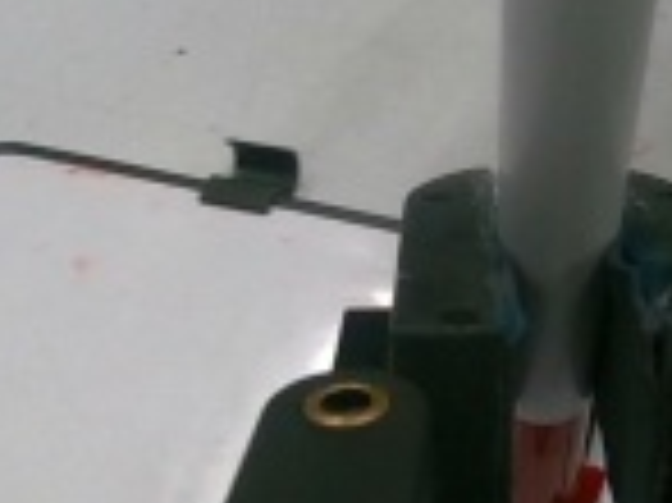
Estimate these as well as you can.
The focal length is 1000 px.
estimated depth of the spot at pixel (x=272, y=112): 10.0 inches
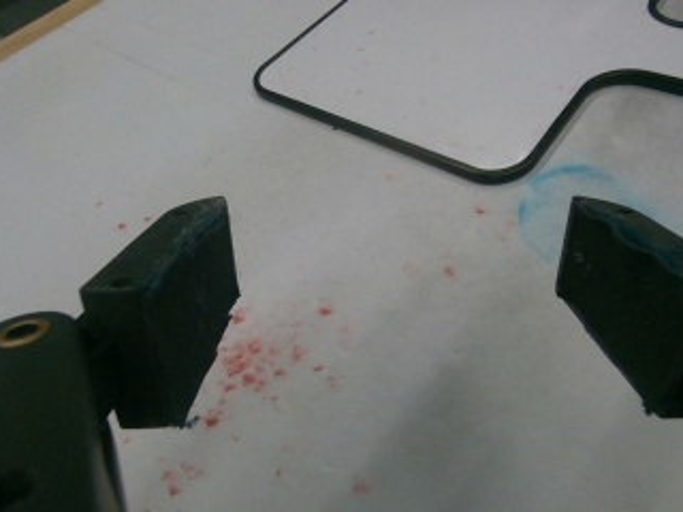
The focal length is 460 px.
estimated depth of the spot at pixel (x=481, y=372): 5.4 inches
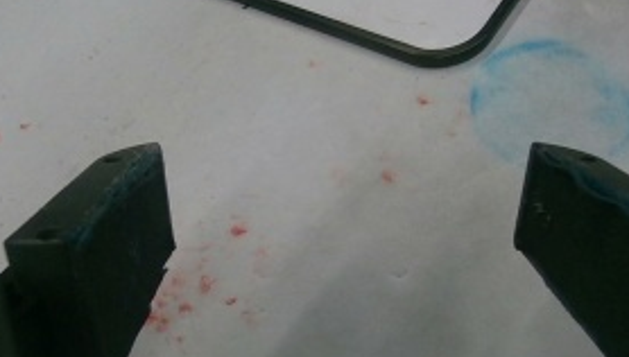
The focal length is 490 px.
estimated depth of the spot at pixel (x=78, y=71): 7.6 inches
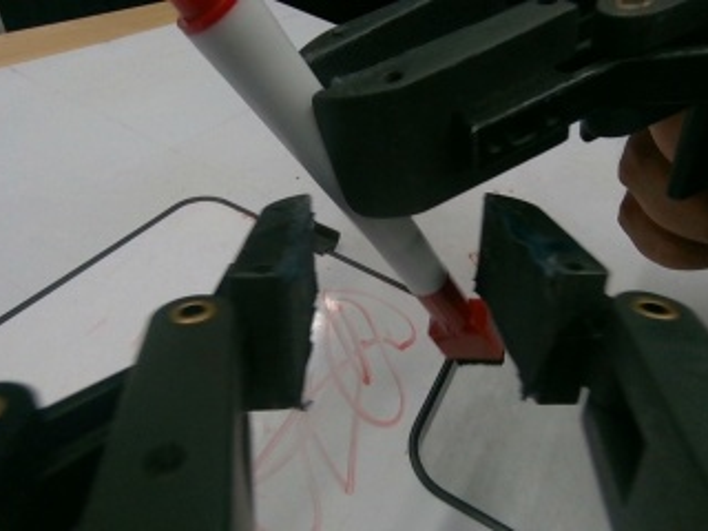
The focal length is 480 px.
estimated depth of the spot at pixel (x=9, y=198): 9.7 inches
